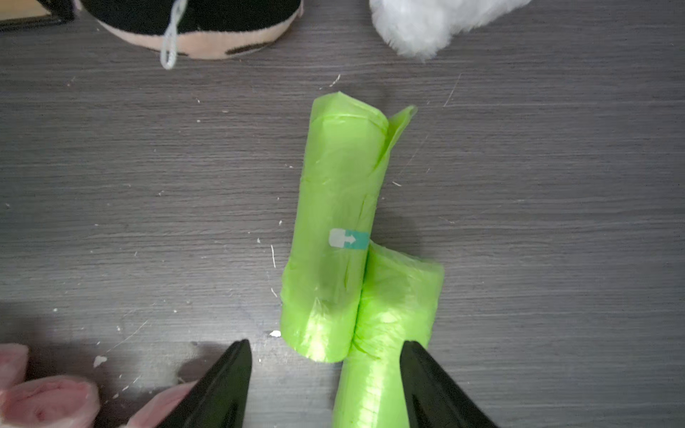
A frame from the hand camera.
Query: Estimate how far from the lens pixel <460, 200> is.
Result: 7 in
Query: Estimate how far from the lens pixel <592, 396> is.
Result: 7 in
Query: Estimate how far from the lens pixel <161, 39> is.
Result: 5 in
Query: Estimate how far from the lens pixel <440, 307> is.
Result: 7 in
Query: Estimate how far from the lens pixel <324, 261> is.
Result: 5 in
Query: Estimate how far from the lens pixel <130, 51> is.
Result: 7 in
